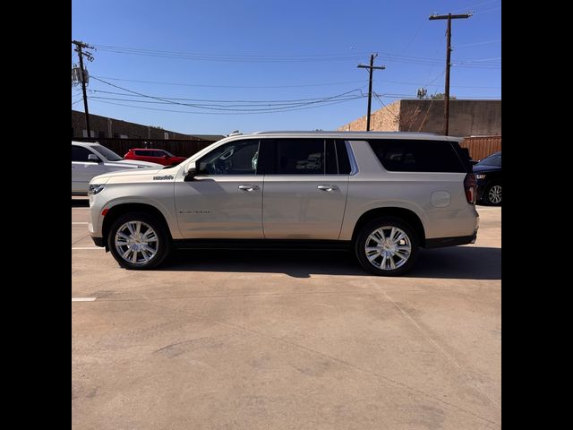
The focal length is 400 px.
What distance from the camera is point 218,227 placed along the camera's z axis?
5430mm

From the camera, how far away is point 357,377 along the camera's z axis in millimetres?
2871

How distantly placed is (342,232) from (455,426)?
3182mm

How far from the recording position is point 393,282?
5137 millimetres

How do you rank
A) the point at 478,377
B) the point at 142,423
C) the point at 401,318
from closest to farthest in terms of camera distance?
the point at 142,423 < the point at 478,377 < the point at 401,318

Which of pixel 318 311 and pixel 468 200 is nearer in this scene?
pixel 318 311

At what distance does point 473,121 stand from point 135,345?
42394 mm

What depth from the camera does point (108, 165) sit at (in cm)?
1291

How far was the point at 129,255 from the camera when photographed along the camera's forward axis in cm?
559

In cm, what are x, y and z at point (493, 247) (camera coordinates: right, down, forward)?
(376, 59, 727)

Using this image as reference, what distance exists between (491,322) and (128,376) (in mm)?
3301

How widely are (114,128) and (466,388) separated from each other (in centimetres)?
4482

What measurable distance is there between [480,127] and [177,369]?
42.7 metres

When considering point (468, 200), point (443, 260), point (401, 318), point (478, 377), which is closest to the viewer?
point (478, 377)

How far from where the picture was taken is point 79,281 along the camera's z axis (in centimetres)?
512

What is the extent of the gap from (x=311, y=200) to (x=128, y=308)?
2556mm

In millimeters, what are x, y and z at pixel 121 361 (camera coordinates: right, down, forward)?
(-1275, 1130, 3092)

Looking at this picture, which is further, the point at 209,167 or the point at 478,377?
the point at 209,167

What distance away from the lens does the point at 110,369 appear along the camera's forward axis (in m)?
2.97

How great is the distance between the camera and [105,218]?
5.55 m

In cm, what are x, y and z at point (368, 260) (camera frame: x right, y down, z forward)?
(110, 61, 537)

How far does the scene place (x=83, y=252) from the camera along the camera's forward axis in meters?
6.82

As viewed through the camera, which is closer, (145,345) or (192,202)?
(145,345)
